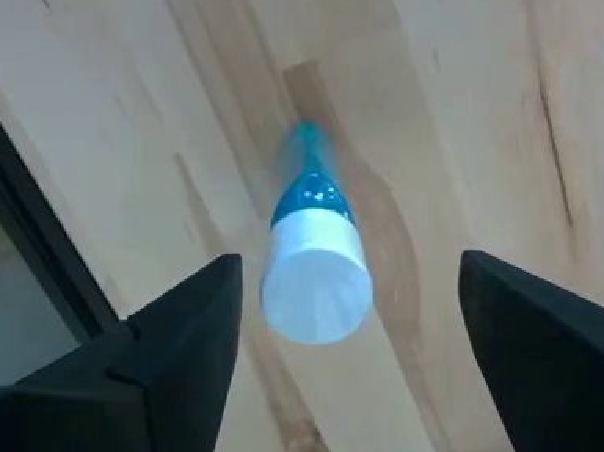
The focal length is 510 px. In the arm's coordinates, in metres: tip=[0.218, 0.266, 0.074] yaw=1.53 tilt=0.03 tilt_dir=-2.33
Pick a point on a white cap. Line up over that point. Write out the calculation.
White cap: at (317, 280)
Spot straight below the gripper: (361, 278)
Offset right in the image ≈ -0.009 m
Offset up in the image ≈ 0.003 m
Image right, in the arm's axes = (cos(yaw), sin(yaw)) = (cos(1.53), sin(1.53)) = (0.041, 0.999)
Image up, in the arm's axes = (-sin(yaw), cos(yaw)) = (-0.999, 0.041)
Move = offset right × image right + offset up × image up = -0.009 × (0.041, 0.999) + 0.003 × (-0.999, 0.041) = (-0.003, -0.009) m
Target = tip + move = (0.218, 0.266) + (-0.003, -0.009) = (0.215, 0.257) m
Length of the move = √((-0.003)² + (-0.009)²) = 0.009 m
Lined up before the move (within 0.02 m)? 0.009 < 0.02, so yes
